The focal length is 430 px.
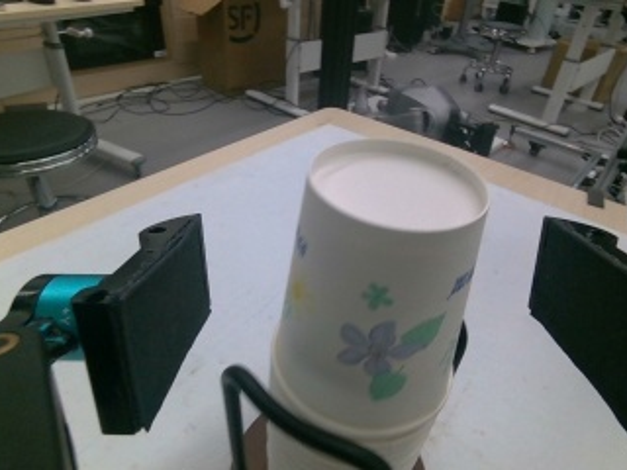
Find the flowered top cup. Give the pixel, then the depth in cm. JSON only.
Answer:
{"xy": [386, 294], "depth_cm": 11.8}

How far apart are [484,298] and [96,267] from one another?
337 mm

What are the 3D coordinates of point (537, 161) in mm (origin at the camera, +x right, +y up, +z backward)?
(1129, 370, -2085)

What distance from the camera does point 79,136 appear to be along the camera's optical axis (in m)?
1.056

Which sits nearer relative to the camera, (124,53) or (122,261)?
(122,261)

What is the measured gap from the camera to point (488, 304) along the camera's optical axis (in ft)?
1.181

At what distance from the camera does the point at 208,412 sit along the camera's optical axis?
0.884 feet

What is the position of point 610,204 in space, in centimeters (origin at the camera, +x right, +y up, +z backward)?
(39.4, 4.0, -54.4)

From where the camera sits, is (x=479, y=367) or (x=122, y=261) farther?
(x=122, y=261)

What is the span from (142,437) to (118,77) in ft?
8.604

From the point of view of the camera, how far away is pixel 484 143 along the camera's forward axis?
1897mm

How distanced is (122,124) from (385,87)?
65.59 inches

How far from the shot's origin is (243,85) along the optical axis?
254.8 cm

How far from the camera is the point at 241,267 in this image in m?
0.382

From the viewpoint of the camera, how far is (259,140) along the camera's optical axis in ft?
2.115

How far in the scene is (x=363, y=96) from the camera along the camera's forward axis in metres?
2.388

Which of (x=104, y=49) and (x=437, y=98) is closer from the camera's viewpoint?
(x=437, y=98)

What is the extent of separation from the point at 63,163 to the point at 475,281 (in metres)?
0.997
